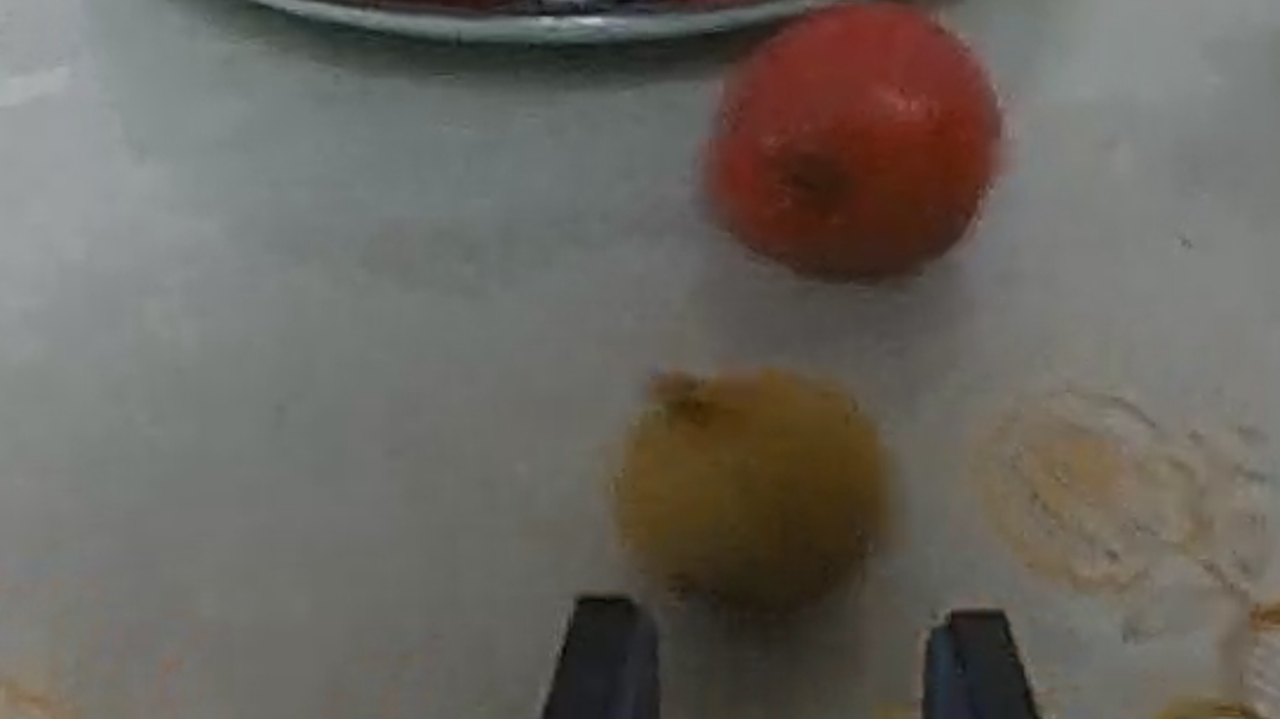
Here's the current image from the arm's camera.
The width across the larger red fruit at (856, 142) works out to 30mm.
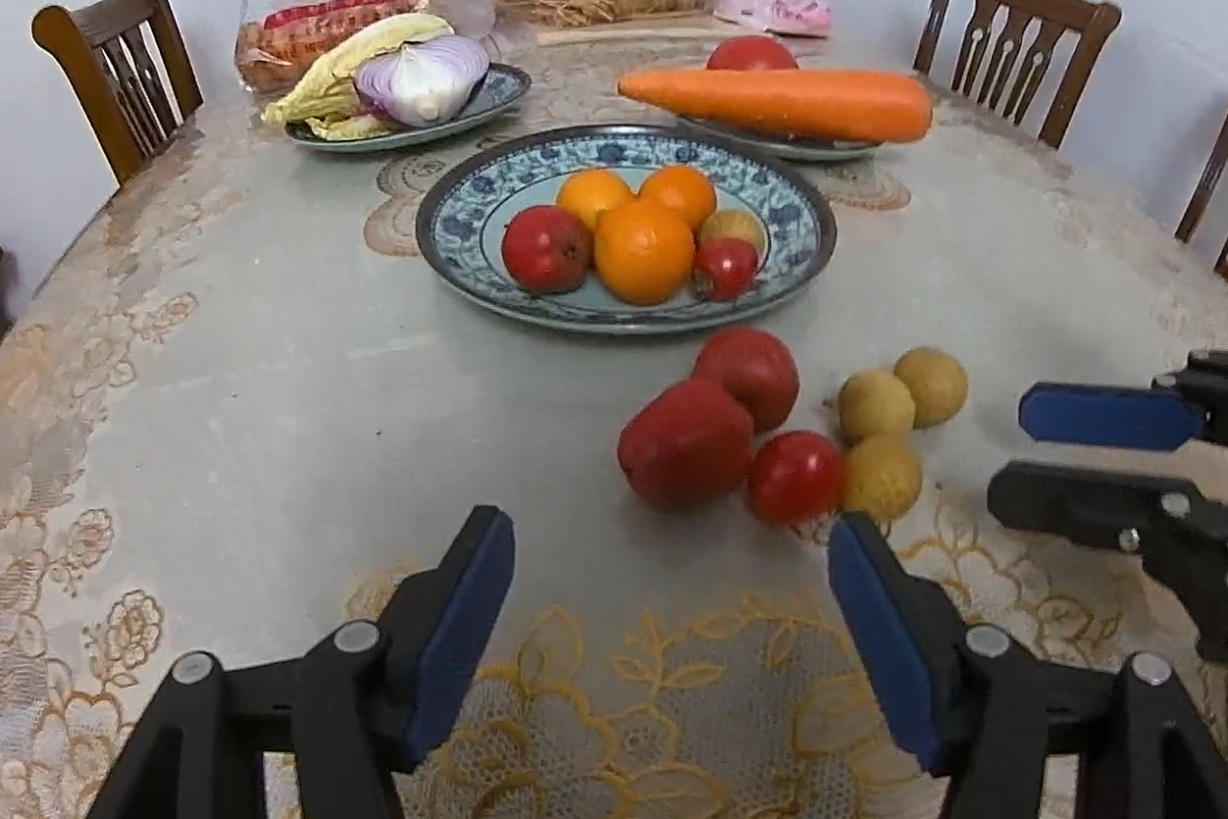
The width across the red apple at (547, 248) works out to 32mm.
